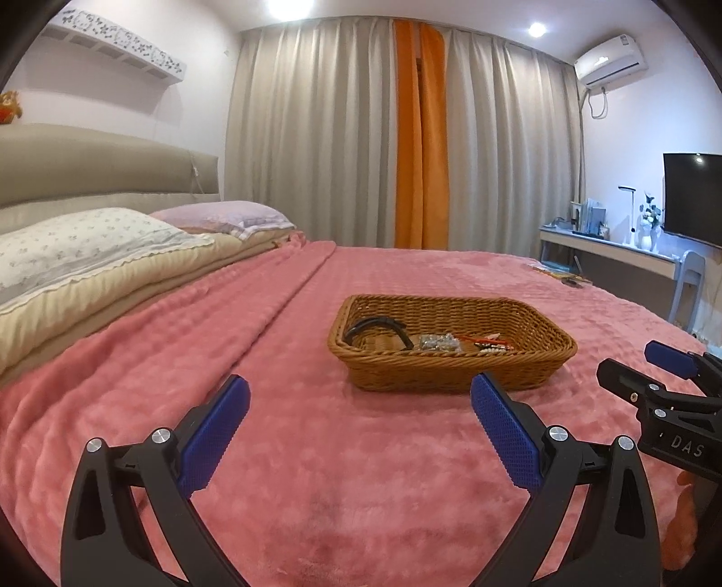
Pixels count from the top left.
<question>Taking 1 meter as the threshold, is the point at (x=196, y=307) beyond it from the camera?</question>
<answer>No.</answer>
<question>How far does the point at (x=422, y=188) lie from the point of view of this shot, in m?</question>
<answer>1.90 meters.</answer>
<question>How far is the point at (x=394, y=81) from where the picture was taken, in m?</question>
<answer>1.65 meters.</answer>
